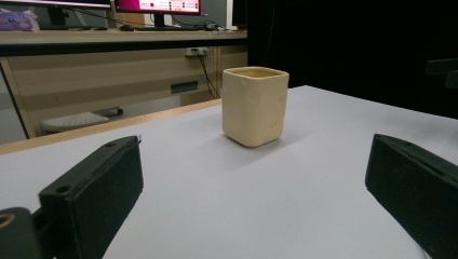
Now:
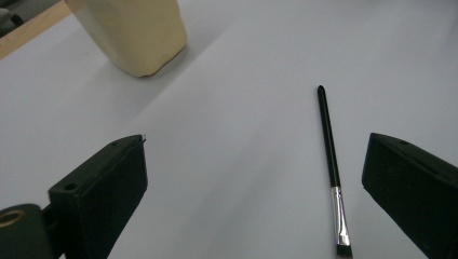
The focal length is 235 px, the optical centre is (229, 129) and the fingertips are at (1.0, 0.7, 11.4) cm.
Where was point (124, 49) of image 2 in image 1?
[249, 122]
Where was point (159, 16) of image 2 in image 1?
[275, 110]
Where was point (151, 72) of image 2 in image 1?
[256, 145]
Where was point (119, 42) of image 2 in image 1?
[248, 117]
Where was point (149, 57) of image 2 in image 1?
[260, 133]
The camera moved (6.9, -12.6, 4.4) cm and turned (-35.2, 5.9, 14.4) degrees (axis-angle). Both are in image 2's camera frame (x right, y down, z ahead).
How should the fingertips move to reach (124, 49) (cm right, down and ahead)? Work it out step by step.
In image 1: (249, 122)
Lens distortion: small
Corrected for the turn = (249, 122) rotated by (35.2, -5.9, -14.4) degrees = (201, -49)
Parallax in y = -49 − 49 = -98 px
Pixels from centre = -49 − 129 = -178 px
Depth = (focal length × move down − pixels from centre × move ahead) ÷ parallax = (235 × (-12.6) − (-178) × 4.4) ÷ (-98) = (-2961 − (-783.2)) ÷ (-98) = -2177.8 ÷ (-98) = 22.2 cm
Right of the camera ≈ -10.0 cm
Down from the camera ≈ -7.7 cm
Offset = (right, down, depth) − fingertips = (-10.0, -7.7, 22.2) − (1.0, 0.7, 11.4) = (-11.0, -8.4, 10.8) cm
Would the fingertips close on that exact spot? no
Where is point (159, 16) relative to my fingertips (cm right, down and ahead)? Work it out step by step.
In image 1: (275, 110)
Lens distortion: small
Corrected for the turn = (275, 110) rotated by (35.2, -5.9, -14.4) degrees = (230, -76)
Parallax in y = -76 − 16 = -92 px
Pixels from centre = -76 − 129 = -205 px
Depth = (focal length × move down − pixels from centre × move ahead) ÷ parallax = (235 × (-12.6) − (-205) × 4.4) ÷ (-92) = (-2961 − (-902)) ÷ (-92) = -2059 ÷ (-92) = 22.4 cm
Right of the camera = (x − centre x) × depth ÷ focal length = (159 − 229) × 22.4 ÷ 235 = -6.7 cm
Down from the camera = (y − centre y) × depth ÷ focal length = (16 − 129) × 22.4 ÷ 235 = -10.8 cm
Offset = (right, down, depth) − fingertips = (-6.7, -10.8, 22.4) − (1.0, 0.7, 11.4) = (-7.7, -11.5, 11.0) cm
Would the fingertips close on that exact spot? no
